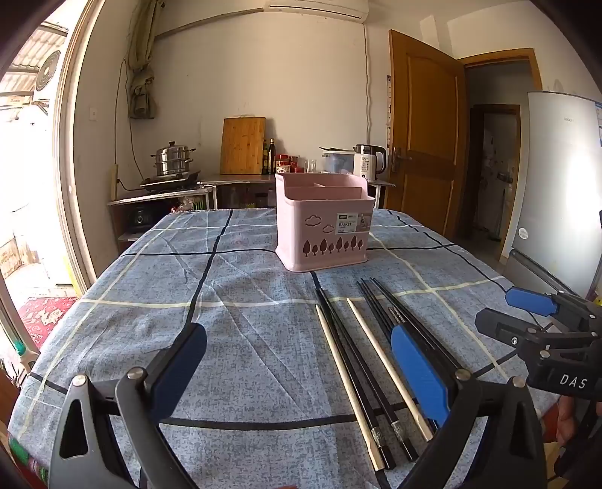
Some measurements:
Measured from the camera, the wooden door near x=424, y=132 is 1284 mm away.
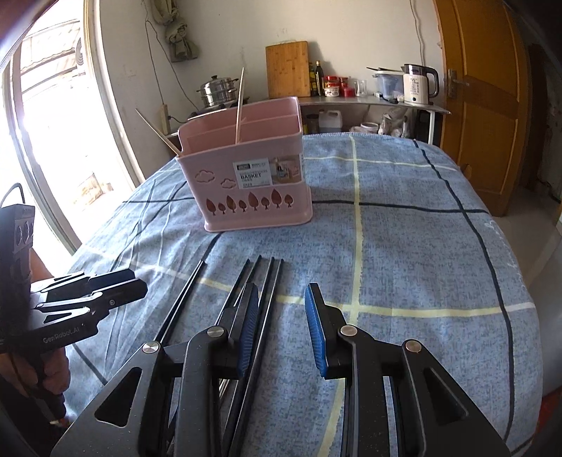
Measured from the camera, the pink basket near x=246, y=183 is 230 mm away.
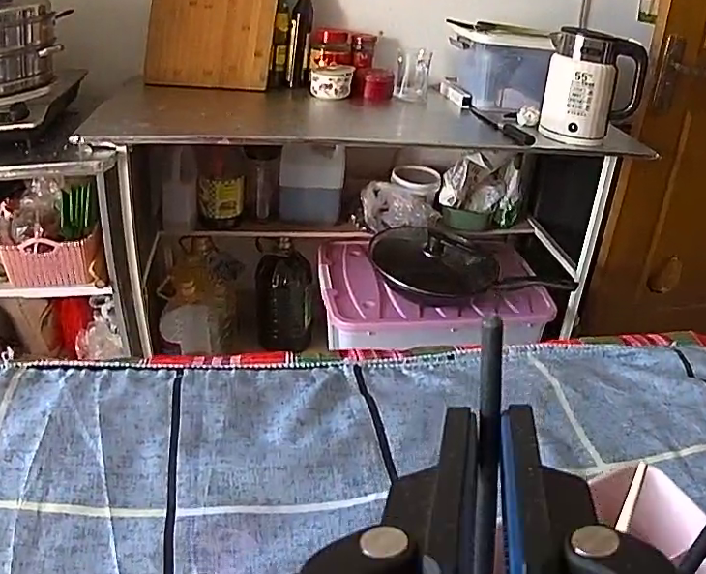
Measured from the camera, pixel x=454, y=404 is 475 mm away.
